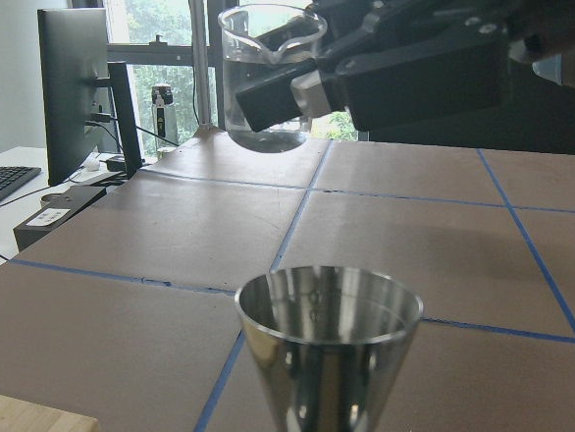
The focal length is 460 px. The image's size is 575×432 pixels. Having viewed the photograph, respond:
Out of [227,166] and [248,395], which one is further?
[227,166]

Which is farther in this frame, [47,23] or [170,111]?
[170,111]

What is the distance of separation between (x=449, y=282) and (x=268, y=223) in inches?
12.88

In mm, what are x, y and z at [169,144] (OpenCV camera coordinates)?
(-356, -215, 1375)

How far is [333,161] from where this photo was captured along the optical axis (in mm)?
1151

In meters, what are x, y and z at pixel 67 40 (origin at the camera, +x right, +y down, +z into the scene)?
(-0.421, -0.335, 0.870)

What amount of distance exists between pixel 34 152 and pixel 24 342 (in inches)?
45.87

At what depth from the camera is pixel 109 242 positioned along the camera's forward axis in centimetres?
75.3

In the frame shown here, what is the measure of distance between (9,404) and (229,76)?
1.308ft

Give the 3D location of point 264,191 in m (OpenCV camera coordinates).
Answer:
(-0.049, -0.051, 0.962)

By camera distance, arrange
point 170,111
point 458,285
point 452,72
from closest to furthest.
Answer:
point 452,72 → point 458,285 → point 170,111

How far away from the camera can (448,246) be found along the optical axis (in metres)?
0.752

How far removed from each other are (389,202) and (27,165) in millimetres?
1104

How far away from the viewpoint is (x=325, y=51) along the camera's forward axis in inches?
7.45

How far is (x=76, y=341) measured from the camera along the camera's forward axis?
0.536 metres

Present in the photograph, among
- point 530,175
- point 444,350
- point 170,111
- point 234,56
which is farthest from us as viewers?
point 170,111

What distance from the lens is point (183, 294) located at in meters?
0.624

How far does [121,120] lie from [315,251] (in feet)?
2.082

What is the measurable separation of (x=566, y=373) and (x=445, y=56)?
474 mm

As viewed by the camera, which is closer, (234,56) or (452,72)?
(452,72)

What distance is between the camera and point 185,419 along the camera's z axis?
0.437 m

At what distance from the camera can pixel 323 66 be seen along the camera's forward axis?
0.189m

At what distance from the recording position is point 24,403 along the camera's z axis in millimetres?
429
